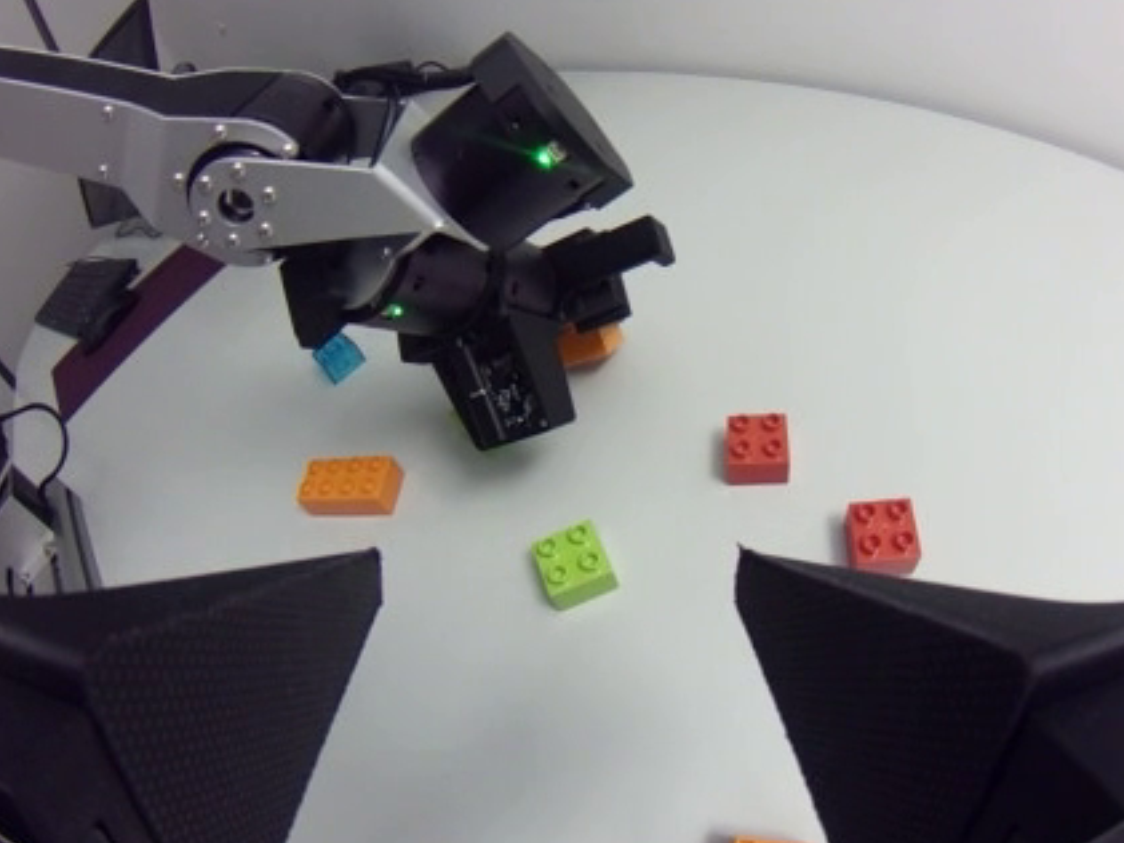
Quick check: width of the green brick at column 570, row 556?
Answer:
roughly 3.1 cm
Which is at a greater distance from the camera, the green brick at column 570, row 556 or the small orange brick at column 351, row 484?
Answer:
the small orange brick
